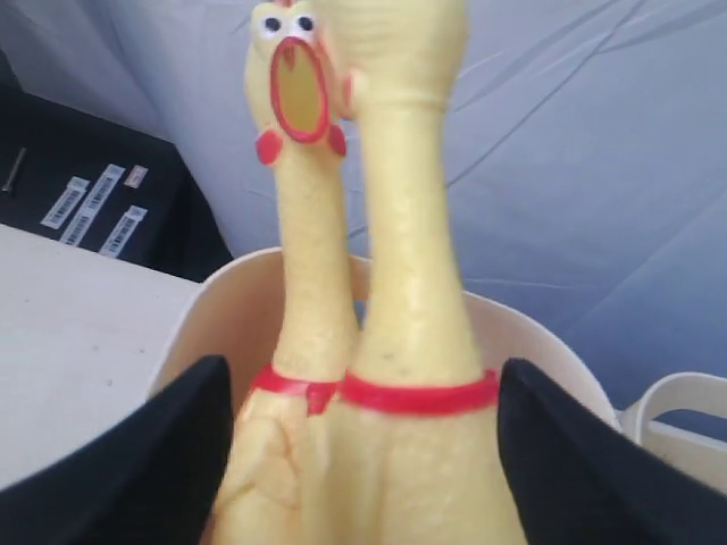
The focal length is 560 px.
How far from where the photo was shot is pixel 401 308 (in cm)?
16.7

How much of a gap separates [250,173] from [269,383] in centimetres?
32.7

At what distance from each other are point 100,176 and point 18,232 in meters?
0.300

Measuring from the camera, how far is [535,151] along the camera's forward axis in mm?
410

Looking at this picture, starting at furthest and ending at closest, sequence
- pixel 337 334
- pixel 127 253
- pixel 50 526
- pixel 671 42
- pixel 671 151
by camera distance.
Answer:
pixel 127 253 > pixel 671 151 > pixel 671 42 > pixel 337 334 > pixel 50 526

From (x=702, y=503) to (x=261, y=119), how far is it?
0.575ft

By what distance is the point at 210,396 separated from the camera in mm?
102

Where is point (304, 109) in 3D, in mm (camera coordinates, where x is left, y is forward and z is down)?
(20, 194, -48)

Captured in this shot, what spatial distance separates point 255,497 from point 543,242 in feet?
1.141

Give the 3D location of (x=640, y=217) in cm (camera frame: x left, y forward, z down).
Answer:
(-21.5, 43.6, -2.3)

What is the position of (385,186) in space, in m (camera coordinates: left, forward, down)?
(-0.007, 0.173, -0.019)

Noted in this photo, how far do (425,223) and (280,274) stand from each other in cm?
8.2

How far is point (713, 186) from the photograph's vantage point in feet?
1.332

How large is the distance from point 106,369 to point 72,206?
1.152 ft

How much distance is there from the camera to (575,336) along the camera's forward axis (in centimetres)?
55.0

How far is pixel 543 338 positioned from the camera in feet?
0.807

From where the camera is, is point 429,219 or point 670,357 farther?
point 670,357

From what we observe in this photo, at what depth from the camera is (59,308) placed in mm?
332

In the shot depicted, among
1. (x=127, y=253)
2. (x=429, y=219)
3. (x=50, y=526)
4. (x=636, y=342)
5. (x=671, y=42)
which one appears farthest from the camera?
(x=127, y=253)

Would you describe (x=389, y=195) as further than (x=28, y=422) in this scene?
No

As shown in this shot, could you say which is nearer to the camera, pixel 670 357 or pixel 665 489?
pixel 665 489

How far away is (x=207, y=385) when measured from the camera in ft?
0.330

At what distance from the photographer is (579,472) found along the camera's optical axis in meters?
0.081
